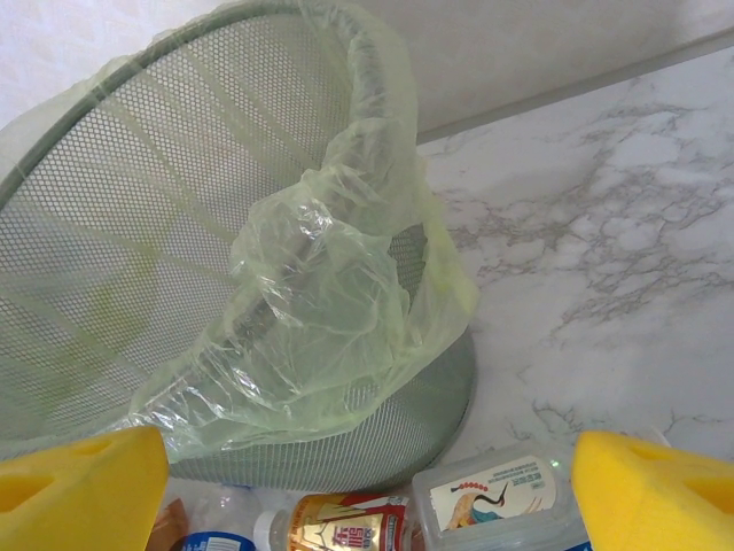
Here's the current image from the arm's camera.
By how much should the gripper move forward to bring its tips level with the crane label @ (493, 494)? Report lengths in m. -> roughly 0.132 m
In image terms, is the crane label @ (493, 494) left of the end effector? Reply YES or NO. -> NO
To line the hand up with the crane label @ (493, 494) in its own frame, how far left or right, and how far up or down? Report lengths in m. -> right 0.078 m, then down 0.170 m
